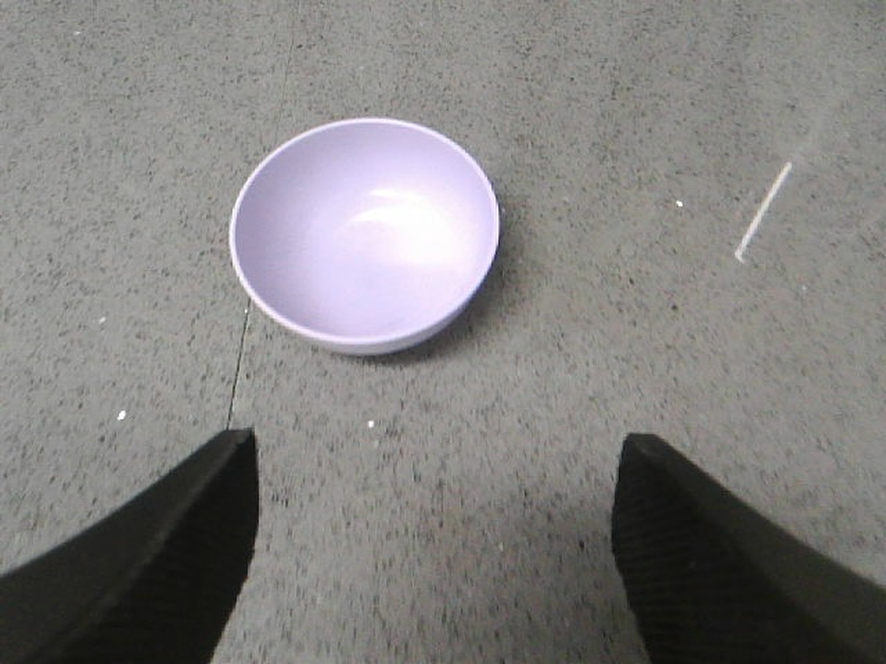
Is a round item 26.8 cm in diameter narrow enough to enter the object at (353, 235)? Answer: no
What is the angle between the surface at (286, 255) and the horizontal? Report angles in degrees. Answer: 50 degrees
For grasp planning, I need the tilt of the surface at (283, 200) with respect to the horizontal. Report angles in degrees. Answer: 63 degrees
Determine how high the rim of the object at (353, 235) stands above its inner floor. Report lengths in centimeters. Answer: 4.8 cm
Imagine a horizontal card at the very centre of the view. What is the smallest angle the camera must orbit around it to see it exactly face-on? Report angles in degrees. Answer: 27 degrees
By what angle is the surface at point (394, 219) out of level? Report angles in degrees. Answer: 25 degrees
